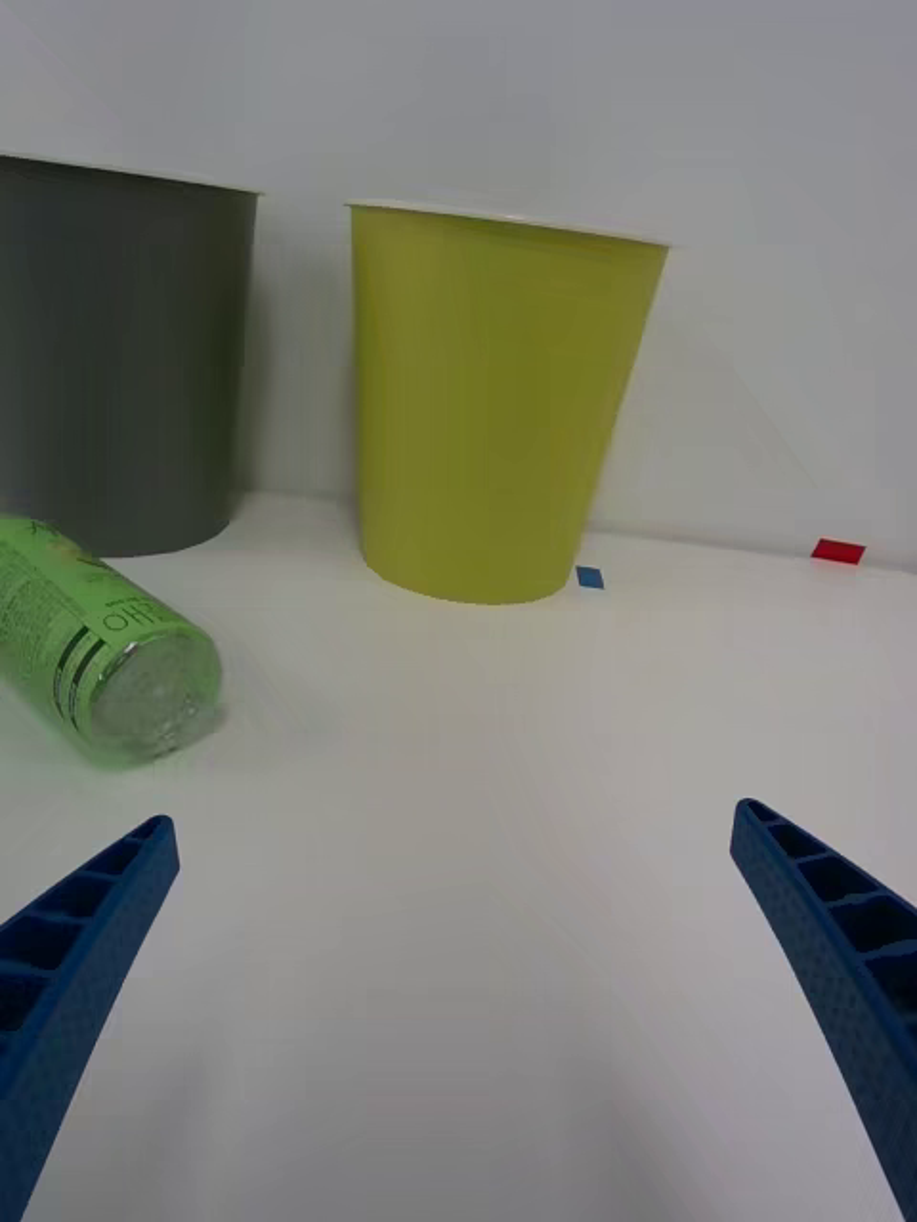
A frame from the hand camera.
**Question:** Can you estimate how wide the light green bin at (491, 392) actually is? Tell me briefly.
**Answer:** Around 163 millimetres across.

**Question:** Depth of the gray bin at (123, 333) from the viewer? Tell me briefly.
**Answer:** Somewhere near 432 millimetres.

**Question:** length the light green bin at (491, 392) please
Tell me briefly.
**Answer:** About 228 millimetres.

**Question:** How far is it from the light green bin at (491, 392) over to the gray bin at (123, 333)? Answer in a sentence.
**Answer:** The distance is about 217 millimetres.

